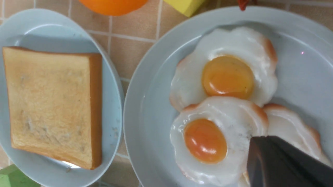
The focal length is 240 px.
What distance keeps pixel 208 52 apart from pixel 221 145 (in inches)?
2.78

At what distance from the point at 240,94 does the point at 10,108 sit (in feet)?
0.81

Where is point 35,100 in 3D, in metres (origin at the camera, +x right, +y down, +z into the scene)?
(-0.142, 0.002, 0.248)

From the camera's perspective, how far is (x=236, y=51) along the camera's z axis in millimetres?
171

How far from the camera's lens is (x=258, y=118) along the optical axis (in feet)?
0.54

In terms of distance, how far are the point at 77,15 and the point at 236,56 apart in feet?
0.52

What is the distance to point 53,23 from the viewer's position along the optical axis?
230mm

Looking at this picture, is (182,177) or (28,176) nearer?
(182,177)

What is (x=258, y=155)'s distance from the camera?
9.1 centimetres

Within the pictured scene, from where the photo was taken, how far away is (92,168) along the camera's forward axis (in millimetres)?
237

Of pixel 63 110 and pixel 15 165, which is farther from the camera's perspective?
pixel 15 165

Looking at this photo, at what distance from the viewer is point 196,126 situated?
18.0 centimetres

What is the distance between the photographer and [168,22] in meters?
0.20

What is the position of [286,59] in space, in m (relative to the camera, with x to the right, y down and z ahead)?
(0.081, -0.027, 0.167)

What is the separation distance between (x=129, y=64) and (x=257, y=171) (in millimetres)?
158

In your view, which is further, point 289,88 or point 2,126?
point 2,126

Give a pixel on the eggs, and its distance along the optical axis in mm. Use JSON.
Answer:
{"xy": [208, 140], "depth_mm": 175}

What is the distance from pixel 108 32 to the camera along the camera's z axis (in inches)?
8.70
